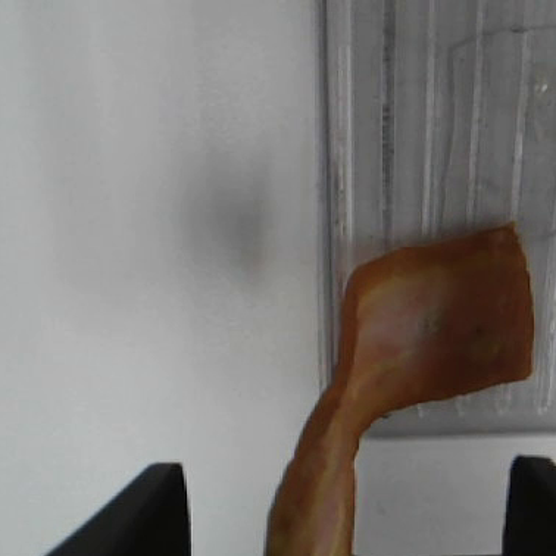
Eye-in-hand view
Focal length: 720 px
The alignment correction needed for the bacon strip located at <421, 339> in the gripper frame is 2 cm to the right and 0 cm up.
The remaining forward travel before the fingers are even with the bacon strip located at <421, 339> is 7 cm.
